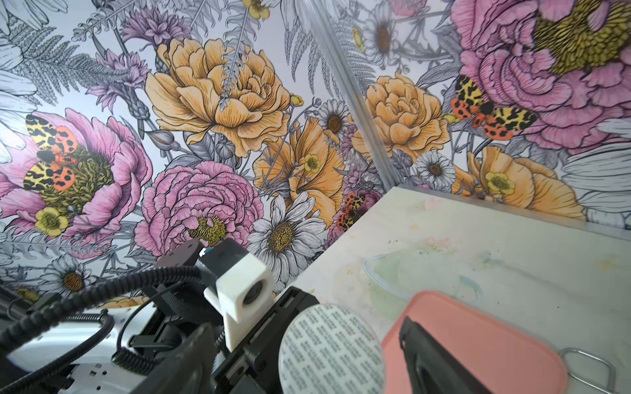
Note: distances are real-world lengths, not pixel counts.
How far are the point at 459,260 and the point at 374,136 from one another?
0.456 metres

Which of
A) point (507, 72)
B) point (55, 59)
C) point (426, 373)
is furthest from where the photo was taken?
point (55, 59)

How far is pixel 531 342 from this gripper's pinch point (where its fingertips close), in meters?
0.432

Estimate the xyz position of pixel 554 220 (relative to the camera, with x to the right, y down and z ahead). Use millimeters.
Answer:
(498, 27, 447)

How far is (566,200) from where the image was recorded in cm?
44.7

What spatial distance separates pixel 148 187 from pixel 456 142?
2.642ft

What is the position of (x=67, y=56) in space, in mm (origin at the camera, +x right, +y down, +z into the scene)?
(-515, -298, 470)

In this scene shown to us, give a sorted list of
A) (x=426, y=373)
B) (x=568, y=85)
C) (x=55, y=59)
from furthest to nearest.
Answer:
(x=55, y=59) → (x=568, y=85) → (x=426, y=373)

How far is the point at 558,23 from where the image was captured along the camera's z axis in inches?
12.43

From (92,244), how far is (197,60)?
1.677ft

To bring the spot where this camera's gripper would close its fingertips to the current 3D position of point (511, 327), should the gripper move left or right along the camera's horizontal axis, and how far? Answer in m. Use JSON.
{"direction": "right", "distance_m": 0.331}

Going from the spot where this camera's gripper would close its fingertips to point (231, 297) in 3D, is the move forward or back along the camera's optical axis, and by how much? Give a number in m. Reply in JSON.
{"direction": "forward", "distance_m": 0.057}

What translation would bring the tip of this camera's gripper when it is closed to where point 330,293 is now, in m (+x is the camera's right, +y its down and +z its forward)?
(0.057, 0.180, 0.527)

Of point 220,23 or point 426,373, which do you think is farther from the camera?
point 220,23

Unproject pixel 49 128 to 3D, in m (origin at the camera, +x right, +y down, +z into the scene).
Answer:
(-0.574, -0.160, 0.486)

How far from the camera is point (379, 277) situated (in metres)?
0.573

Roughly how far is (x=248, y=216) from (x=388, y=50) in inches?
22.69

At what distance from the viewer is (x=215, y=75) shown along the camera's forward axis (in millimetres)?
575

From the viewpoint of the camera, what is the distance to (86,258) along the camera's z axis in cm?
56.7

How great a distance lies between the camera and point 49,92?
473 mm

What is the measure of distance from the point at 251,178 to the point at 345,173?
1.075ft

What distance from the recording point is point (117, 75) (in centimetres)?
50.5

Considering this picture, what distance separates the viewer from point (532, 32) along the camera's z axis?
341 millimetres

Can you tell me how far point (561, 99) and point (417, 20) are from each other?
293 mm

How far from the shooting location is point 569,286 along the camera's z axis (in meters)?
0.359

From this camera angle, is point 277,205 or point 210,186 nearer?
point 210,186
